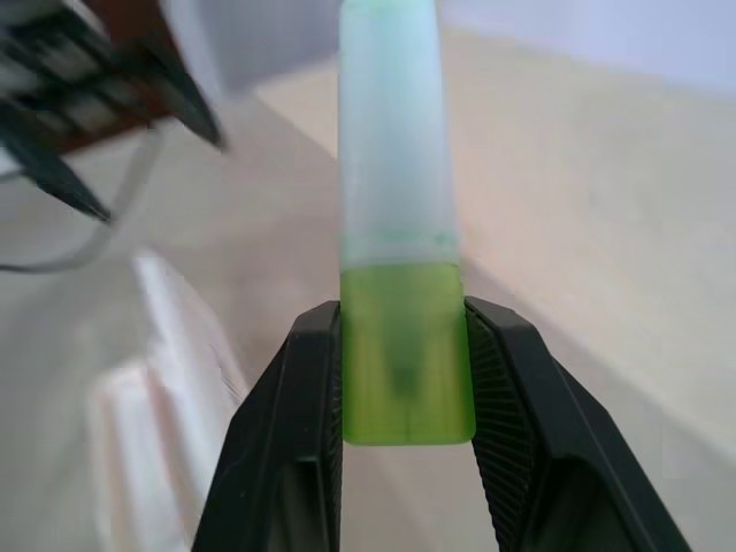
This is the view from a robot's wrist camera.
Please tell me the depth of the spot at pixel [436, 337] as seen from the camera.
Its depth is about 8.5 centimeters.
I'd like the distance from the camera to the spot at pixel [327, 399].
Roughly 6.4 centimeters from the viewpoint.
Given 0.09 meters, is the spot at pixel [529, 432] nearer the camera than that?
Yes
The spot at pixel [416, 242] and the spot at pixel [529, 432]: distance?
Estimated: 4.2 centimeters.
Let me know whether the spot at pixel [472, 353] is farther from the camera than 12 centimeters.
No
